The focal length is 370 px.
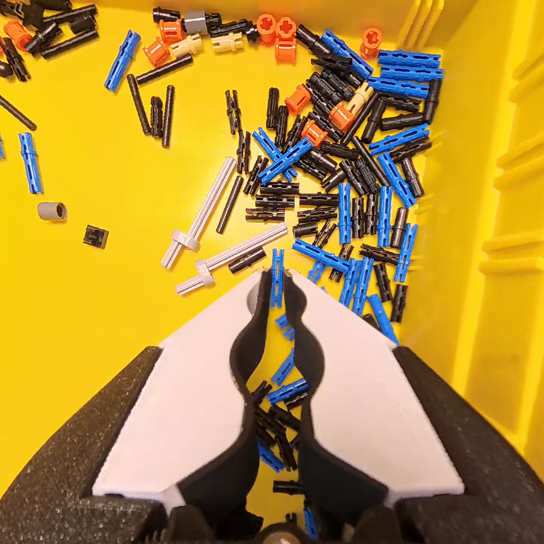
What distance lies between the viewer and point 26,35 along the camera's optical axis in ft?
0.53

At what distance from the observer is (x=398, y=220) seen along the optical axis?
0.15 m

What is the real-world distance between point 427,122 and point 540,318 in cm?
10.0

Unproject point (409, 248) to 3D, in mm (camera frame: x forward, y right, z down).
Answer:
(151, 56, -8)

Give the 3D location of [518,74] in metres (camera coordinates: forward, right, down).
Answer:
(0.105, 0.066, -0.051)

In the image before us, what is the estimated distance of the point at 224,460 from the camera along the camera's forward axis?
0.07 meters

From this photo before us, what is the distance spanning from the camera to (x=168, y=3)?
6.24 inches

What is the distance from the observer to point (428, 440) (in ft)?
0.22

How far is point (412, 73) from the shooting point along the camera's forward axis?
0.15 metres

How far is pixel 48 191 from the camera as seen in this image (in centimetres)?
16.4

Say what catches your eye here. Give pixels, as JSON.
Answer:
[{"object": "blue pin", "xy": [276, 279]}]

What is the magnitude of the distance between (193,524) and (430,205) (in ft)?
0.43

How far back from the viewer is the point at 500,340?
92mm
